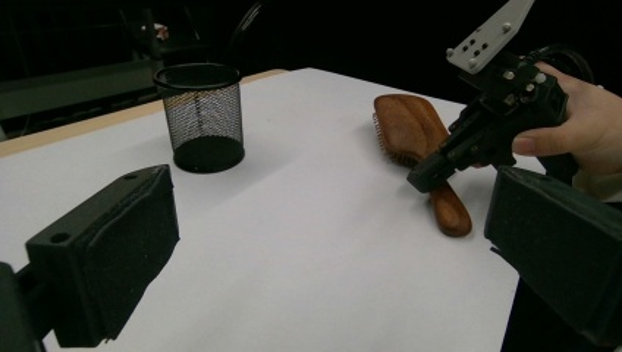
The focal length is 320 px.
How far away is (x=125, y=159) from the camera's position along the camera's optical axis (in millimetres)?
371

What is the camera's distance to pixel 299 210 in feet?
1.019

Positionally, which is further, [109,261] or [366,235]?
[366,235]

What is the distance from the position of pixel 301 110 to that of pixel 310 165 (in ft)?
0.557

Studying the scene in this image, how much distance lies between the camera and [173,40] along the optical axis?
1856 mm

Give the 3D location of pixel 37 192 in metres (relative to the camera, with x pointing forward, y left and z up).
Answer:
(0.308, 0.267, -0.016)

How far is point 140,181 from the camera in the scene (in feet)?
0.263

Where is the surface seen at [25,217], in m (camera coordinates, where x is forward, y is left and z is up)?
(0.280, 0.253, -0.037)

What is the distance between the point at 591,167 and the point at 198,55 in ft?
6.740

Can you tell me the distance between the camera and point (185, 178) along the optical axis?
346mm

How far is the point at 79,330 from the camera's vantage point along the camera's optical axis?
0.061 meters

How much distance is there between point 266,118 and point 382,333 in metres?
0.358

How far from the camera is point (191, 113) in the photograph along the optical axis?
0.316m

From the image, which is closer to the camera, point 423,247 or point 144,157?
point 423,247

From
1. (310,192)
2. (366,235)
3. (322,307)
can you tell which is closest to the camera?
(322,307)

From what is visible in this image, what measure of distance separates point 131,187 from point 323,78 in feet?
2.113

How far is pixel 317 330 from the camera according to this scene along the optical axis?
208 millimetres

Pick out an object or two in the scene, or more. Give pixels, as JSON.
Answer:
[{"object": "mesh cup", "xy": [201, 116]}]
